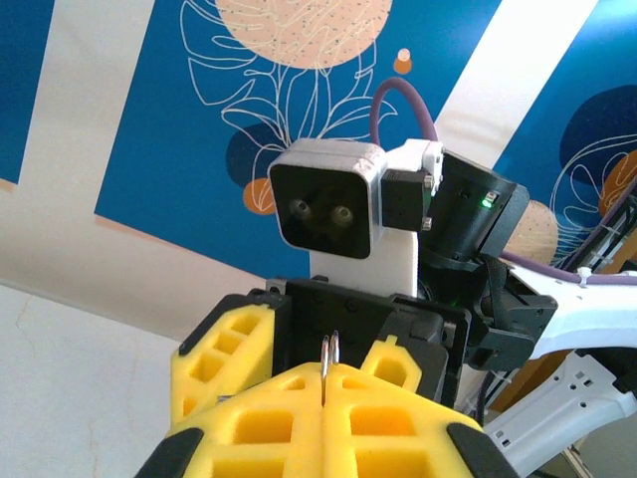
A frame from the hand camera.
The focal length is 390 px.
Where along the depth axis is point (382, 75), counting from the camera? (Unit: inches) ~21.9 inches
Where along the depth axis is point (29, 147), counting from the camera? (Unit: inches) ~22.1 inches
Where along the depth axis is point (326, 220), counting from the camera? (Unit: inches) ~6.2 inches
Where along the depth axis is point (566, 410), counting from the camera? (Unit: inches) ~15.5 inches
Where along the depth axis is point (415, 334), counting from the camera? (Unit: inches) ~5.5 inches
